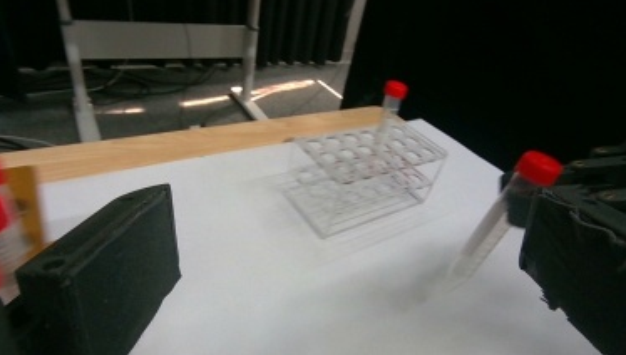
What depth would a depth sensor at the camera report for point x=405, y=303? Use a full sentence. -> Measured from the camera, point x=405, y=303 is 314 mm away.
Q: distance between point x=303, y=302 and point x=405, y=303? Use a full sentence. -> The distance of point x=303, y=302 from point x=405, y=303 is about 91 mm.
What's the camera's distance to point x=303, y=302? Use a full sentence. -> The camera depth at point x=303, y=302 is 297 mm.
